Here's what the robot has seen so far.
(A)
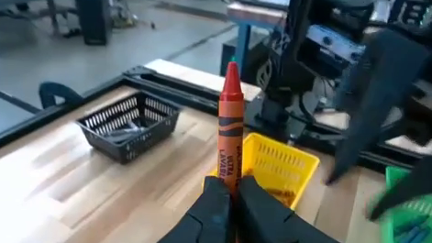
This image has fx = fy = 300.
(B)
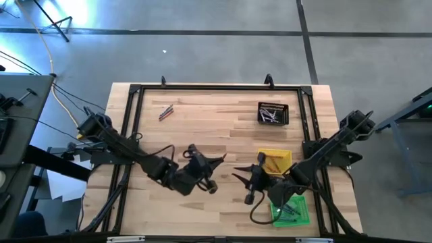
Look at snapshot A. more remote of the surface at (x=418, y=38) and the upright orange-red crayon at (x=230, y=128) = surface at (x=418, y=38)
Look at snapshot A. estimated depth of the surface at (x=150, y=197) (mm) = 421
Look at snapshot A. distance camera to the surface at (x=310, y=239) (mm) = 61
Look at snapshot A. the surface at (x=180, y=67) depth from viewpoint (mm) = 814
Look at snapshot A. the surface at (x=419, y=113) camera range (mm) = 176
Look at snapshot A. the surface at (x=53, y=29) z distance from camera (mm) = 3847
